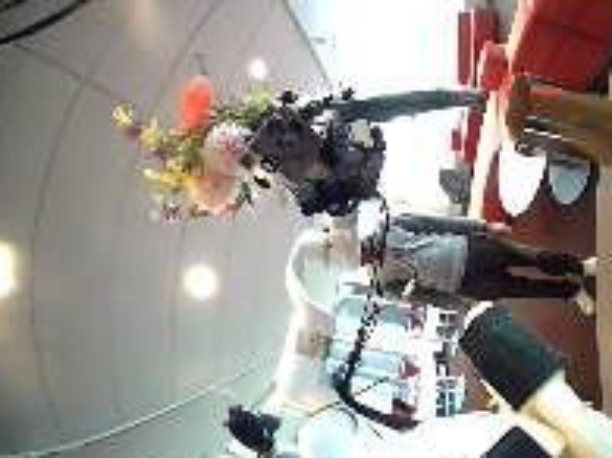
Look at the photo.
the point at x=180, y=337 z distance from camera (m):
1.9
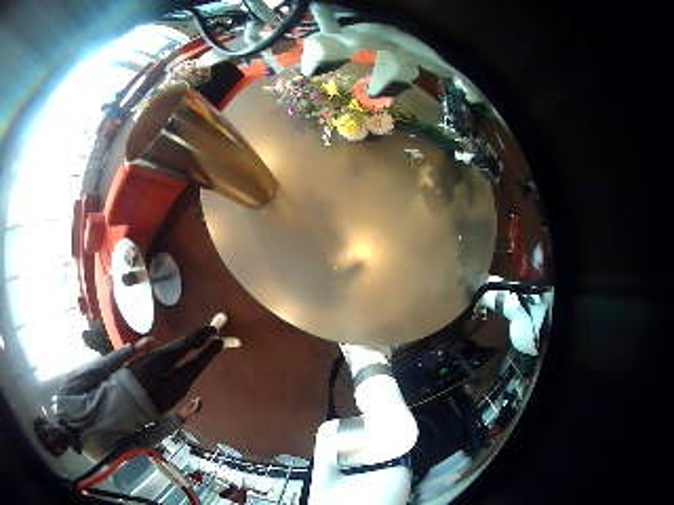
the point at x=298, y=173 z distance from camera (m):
0.3
